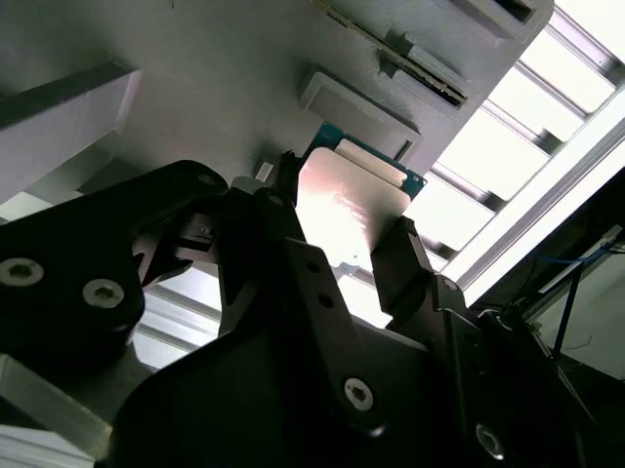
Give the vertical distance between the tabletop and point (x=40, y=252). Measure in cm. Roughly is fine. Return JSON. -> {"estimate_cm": 13}
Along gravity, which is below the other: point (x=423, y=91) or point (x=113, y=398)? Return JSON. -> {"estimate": "point (x=423, y=91)"}
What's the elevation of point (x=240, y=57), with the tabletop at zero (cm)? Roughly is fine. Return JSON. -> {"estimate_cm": 0}
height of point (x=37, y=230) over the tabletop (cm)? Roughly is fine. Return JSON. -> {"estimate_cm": 12}
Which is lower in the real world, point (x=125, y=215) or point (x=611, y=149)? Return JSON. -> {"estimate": "point (x=611, y=149)"}
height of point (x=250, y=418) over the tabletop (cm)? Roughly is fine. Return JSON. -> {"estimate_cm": 15}
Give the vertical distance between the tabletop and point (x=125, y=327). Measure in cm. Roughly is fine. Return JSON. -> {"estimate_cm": 14}
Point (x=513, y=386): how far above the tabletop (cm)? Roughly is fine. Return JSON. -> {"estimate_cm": 13}
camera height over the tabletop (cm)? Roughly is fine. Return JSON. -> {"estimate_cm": 18}
